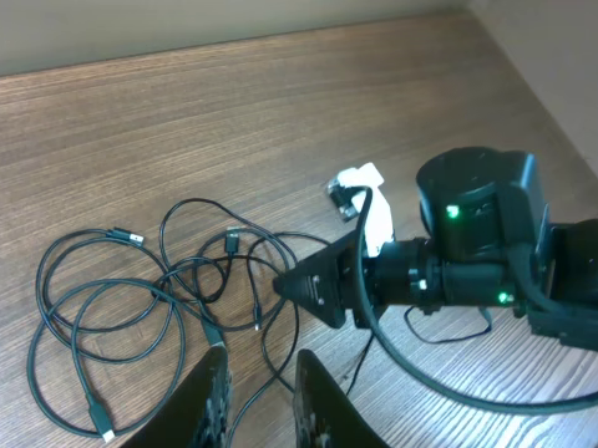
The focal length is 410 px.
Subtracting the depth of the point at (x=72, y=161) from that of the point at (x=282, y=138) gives fourteen centimetres.
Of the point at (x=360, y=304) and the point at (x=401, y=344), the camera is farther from the point at (x=401, y=344).
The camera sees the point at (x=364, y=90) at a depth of sixty-four centimetres.
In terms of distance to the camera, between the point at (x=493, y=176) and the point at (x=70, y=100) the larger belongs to the point at (x=70, y=100).
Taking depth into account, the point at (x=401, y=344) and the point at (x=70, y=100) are forty-six centimetres apart.
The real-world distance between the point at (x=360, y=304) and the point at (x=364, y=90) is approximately forty-two centimetres.
